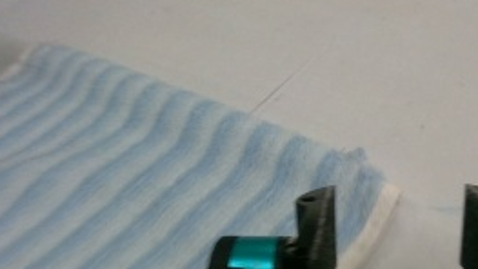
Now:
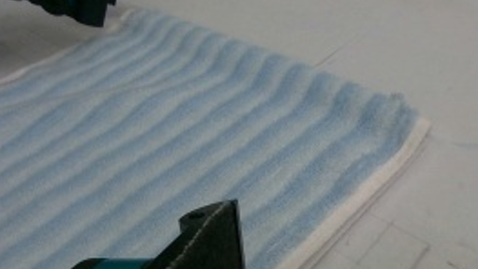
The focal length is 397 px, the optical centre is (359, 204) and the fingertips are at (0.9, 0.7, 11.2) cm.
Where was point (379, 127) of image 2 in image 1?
[335, 198]
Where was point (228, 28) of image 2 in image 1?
[151, 61]
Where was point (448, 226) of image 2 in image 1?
out of view
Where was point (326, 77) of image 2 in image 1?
[266, 130]
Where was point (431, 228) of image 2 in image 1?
out of view
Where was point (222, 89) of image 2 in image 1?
[140, 153]
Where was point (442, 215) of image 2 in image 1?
out of view
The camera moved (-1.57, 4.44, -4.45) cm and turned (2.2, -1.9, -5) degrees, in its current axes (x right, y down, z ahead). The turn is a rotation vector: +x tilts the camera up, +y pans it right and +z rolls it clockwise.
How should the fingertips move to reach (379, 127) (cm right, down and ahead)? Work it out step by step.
Match in image 1: (335, 198)
Lens distortion: small
With the camera's turn undone = (335, 198) rotated by (-2.2, 1.9, 5) degrees = (348, 212)
Disparity in y = 212 - 127 = 85 px
Pixels from centre = 212 - 204 = 8 px
Depth = (focal length * move down - pixels from centre * move ahead) / disparity = (397 * 4.44 - 8 * (-4.45)) / 85 = (1762.68 - (-35.6)) / 85 = 1798.28 / 85 = 21.2 cm
Right of the camera = (x - centre x) * depth / focal length = (379 - 359) * 21.2 / 397 = 1.1 cm
Down from the camera = (y - centre y) * depth / focal length = (127 - 204) * 21.2 / 397 = -4.1 cm
From the fingertips = (right, down, depth) - fingertips = (1.1, -4.1, 21.2) - (0.9, 0.7, 11.2) = (0.2, -4.8, 10.0) cm
If I closed now, would that point be between the fingertips? no
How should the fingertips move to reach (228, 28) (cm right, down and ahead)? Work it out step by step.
Match in image 1: (151, 61)
Lens distortion: small
With the camera's turn undone = (151, 61) rotated by (-2.2, 1.9, 5) degrees = (182, 64)
Disparity in x = 182 - 228 = -46 px
Pixels from centre = 182 - 359 = -177 px
Depth = (focal length * move right - pixels from centre * move ahead) / disparity = (397 * (-1.57) - (-177) * (-4.45)) / (-46) = (-623.29 - 787.65) / (-46) = -1410.94 / (-46) = 30.7 cm
Right of the camera ≈ -10.2 cm
Down from the camera ≈ -13.8 cm
From the fingertips = (right, down, depth) - fingertips = (-10.2, -13.8, 30.7) - (0.9, 0.7, 11.2) = (-11.1, -14.5, 19.5) cm
If I closed now, would that point be between the fingertips? no
